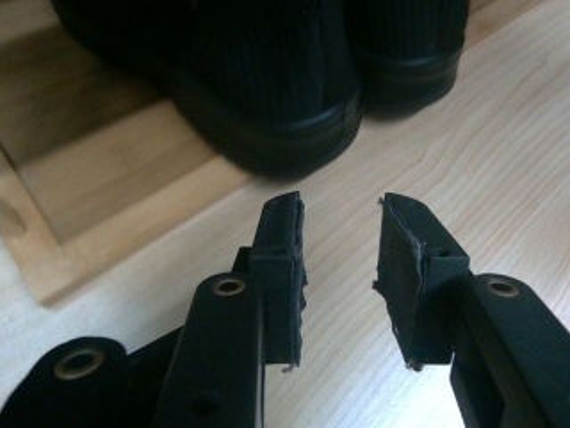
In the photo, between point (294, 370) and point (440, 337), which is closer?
point (440, 337)

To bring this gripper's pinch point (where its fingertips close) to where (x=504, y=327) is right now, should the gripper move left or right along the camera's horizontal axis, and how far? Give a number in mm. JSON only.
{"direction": "right", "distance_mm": 17}

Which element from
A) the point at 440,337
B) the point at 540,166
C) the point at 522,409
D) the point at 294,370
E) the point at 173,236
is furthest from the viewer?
the point at 540,166

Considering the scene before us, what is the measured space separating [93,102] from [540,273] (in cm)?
28.8

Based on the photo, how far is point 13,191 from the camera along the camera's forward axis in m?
0.204

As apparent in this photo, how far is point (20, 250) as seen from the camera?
0.191 meters

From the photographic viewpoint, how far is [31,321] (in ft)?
0.612

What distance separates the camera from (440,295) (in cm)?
7.3

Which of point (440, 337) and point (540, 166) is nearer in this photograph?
point (440, 337)

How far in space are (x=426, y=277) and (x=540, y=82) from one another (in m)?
0.312

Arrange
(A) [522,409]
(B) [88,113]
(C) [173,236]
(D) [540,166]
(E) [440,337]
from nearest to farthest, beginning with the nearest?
(A) [522,409] → (E) [440,337] → (C) [173,236] → (B) [88,113] → (D) [540,166]

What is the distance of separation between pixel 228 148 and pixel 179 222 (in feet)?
0.157

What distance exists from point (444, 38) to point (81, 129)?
0.703 ft

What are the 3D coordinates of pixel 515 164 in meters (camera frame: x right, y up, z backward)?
(0.160, 0.034, -0.258)

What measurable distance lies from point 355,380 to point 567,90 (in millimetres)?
288

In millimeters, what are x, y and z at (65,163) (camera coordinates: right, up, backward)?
(-121, 28, -218)

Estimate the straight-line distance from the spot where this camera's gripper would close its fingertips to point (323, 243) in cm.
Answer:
10.8

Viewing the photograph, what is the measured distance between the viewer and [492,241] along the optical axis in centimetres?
22.9

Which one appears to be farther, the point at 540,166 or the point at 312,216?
the point at 540,166

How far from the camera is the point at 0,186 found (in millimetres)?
204

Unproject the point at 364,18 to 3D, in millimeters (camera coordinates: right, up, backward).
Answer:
(44, 107, -209)

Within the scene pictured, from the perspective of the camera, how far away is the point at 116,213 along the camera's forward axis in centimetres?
20.7

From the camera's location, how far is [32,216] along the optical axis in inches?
7.83

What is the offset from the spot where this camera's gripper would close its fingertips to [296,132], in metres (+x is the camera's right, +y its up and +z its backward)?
(-0.011, 0.046, -0.077)

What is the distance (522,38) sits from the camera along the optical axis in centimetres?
32.2

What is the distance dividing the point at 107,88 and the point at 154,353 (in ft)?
0.727

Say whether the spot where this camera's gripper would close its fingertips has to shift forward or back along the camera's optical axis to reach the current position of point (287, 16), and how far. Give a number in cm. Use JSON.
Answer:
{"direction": "forward", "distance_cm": 4.8}
